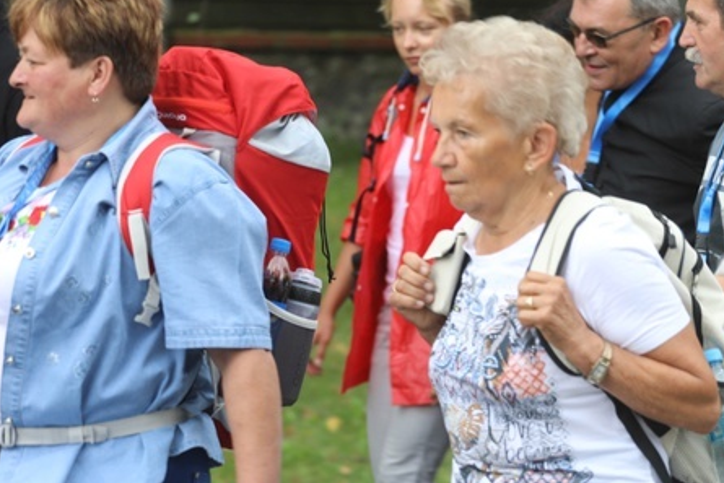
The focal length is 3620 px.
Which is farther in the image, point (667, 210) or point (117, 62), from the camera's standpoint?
point (667, 210)

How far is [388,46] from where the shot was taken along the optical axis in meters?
29.4

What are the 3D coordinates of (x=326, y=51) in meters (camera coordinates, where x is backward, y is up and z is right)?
(-29.21, 1.53, -0.29)

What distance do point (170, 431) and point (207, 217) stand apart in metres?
0.45

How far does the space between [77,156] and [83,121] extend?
11 centimetres

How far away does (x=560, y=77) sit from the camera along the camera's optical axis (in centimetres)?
634

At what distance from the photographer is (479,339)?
631 centimetres

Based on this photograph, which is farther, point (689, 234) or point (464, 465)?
point (689, 234)

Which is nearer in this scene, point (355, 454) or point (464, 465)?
point (464, 465)

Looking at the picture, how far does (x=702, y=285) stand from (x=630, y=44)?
2.51m

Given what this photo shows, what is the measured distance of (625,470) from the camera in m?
6.27

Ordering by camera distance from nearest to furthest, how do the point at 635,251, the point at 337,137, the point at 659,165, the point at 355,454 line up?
1. the point at 635,251
2. the point at 659,165
3. the point at 355,454
4. the point at 337,137

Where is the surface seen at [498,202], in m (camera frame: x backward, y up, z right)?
(-6.35, 0.07, 0.24)

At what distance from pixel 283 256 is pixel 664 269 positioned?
47.4 inches

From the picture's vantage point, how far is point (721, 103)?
29.3ft

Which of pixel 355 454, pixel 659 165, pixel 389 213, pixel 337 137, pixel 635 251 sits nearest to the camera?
pixel 635 251

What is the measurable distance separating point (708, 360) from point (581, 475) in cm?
41

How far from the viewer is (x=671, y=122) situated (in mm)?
8966

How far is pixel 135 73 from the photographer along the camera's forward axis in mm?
6624

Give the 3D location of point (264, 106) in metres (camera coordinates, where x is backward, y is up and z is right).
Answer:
(-7.10, 0.26, -0.19)

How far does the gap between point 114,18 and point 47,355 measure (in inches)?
24.7

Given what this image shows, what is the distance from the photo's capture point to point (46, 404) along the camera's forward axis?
634 centimetres

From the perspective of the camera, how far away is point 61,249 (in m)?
6.34
